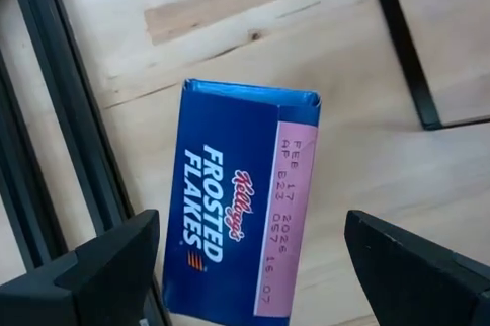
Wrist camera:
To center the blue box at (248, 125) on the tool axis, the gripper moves 0.4 centimeters to the left and 3.6 centimeters up.
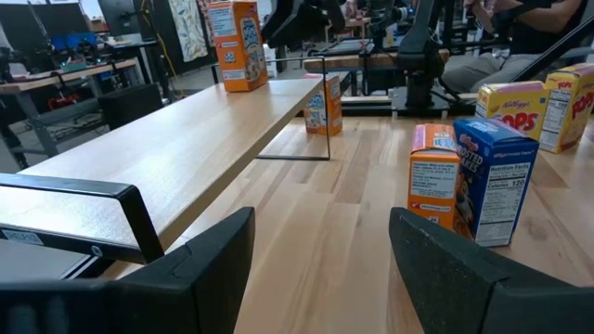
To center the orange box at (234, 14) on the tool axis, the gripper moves 9.5 centimeters to the left and 11.3 centimeters up.
